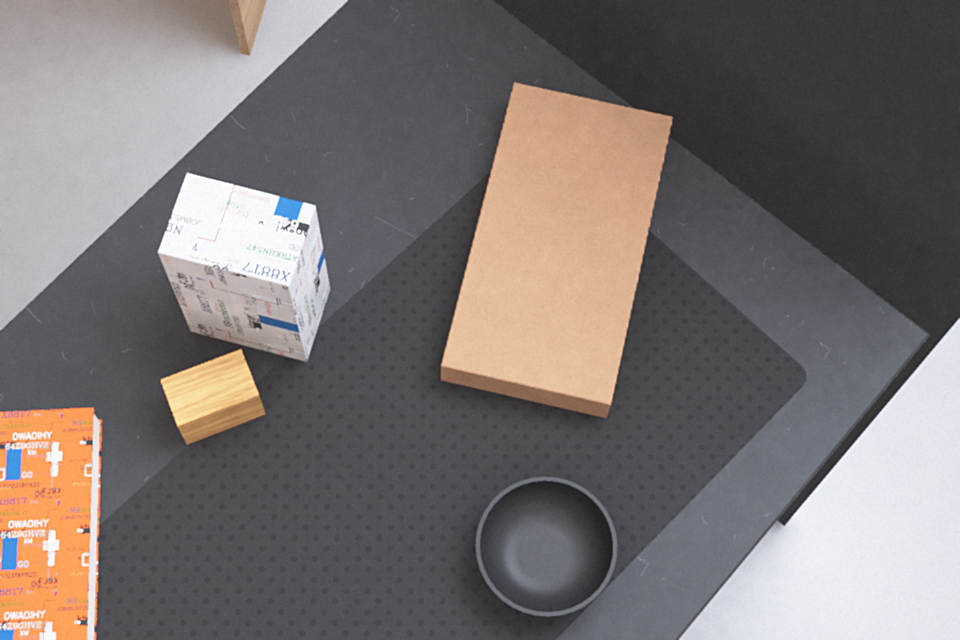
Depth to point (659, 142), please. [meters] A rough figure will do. 1.3
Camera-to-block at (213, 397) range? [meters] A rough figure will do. 1.2
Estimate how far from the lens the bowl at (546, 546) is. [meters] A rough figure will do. 1.2
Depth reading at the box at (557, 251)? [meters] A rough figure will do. 1.3
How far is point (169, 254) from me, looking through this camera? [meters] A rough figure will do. 1.1
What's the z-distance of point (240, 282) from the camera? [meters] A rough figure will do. 1.1
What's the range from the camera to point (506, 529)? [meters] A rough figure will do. 1.2
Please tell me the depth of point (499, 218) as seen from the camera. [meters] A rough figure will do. 1.3
